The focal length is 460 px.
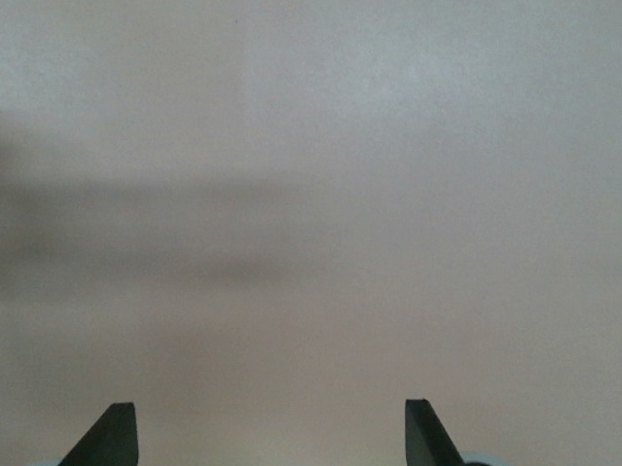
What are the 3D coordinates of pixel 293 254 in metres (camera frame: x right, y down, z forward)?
(-0.024, 0.028, 0.604)

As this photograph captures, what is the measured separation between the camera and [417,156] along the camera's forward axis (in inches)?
22.41

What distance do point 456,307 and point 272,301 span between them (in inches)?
9.78

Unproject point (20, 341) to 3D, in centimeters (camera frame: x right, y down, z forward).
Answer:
(-41.7, 15.6, 64.0)

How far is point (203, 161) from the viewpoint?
575 mm

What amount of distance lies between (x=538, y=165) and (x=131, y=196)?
0.516 metres

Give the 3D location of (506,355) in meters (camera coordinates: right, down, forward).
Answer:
(0.271, 0.170, 0.631)

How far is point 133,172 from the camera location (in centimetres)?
58.1

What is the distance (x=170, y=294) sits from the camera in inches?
24.43

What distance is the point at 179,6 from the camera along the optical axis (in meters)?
0.530

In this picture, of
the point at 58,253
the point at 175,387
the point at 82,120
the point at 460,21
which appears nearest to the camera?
the point at 460,21

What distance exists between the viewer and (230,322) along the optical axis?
62.9 centimetres

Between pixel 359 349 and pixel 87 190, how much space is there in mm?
422

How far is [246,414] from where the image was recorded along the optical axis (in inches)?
26.02

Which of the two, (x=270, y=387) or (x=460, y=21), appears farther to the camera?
(x=270, y=387)

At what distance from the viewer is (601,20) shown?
1.716ft

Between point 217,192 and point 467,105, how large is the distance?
326 mm

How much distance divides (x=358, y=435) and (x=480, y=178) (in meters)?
0.405

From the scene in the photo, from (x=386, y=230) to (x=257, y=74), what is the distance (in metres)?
0.250

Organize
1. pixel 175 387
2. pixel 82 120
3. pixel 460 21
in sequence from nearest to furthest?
pixel 460 21
pixel 82 120
pixel 175 387

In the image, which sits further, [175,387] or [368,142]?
[175,387]

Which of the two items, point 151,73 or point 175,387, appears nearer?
point 151,73

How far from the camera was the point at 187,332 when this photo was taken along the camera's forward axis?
24.92 inches
